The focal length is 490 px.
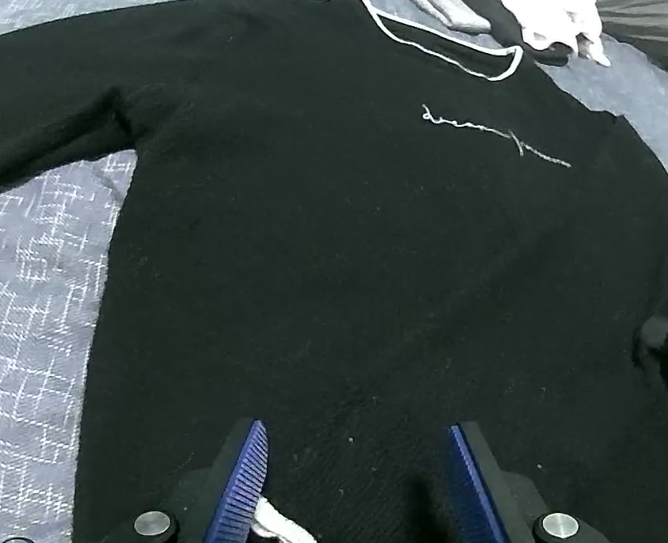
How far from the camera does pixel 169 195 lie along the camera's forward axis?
7.68 inches

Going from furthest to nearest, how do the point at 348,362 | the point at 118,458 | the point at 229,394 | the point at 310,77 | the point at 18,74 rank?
1. the point at 310,77
2. the point at 18,74
3. the point at 348,362
4. the point at 229,394
5. the point at 118,458

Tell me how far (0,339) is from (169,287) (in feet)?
0.233

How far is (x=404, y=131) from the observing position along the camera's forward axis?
0.286 metres

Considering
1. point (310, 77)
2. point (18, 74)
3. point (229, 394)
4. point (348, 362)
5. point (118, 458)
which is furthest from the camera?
point (310, 77)

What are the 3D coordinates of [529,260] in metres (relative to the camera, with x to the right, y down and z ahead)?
(0.105, -0.007, 0.248)

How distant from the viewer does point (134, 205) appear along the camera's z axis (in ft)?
0.610

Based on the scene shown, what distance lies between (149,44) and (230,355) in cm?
21.6

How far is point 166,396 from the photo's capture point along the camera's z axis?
0.502ft

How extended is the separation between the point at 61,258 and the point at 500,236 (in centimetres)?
21.6

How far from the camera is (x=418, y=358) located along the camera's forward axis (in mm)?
193

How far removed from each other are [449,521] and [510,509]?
0.088 metres

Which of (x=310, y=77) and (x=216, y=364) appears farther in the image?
(x=310, y=77)

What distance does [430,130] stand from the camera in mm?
296

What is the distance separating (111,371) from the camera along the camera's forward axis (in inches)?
5.94

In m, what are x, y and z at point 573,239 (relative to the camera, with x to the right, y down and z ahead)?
(0.147, -0.021, 0.274)

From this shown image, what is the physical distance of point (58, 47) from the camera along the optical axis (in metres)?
0.235

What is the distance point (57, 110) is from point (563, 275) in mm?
279

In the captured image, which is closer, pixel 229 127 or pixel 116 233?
pixel 116 233

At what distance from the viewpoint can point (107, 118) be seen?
0.207m

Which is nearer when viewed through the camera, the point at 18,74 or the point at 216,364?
the point at 216,364

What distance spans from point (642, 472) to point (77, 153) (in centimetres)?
31.4

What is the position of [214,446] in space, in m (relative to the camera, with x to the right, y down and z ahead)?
(-0.040, 0.057, 0.149)
